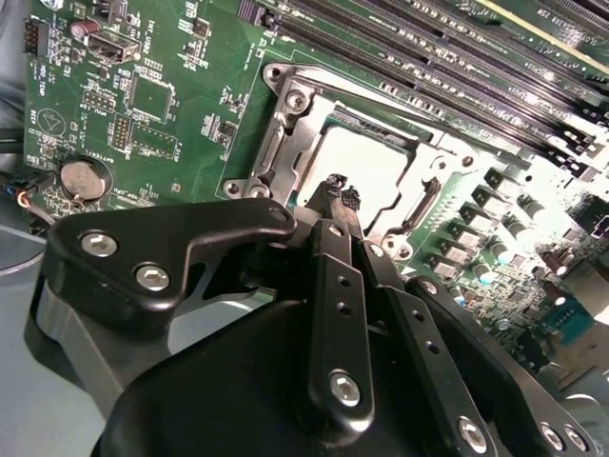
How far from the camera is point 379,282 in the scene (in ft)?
0.342

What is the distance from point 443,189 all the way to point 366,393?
0.136 m

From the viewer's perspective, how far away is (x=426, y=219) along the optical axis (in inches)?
7.40

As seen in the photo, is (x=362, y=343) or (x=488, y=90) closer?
(x=362, y=343)

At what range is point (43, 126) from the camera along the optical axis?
6.59 inches

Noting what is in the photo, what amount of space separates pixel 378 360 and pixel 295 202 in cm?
10.5

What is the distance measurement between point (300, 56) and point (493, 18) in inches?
2.92

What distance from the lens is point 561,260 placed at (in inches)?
7.65

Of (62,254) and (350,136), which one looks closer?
(62,254)

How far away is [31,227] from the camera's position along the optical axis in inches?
7.24

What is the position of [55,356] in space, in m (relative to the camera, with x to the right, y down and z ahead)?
(-0.050, 0.026, 0.076)

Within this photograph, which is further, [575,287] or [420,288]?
[575,287]

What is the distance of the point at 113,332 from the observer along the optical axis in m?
0.069

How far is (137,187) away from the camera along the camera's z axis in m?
0.182

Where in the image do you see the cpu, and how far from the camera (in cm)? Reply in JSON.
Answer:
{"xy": [366, 162], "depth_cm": 16.5}

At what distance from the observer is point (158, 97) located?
0.160m

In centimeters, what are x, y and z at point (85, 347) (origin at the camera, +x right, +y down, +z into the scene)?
(-3.9, 2.2, 6.7)

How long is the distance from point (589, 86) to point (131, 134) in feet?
0.640
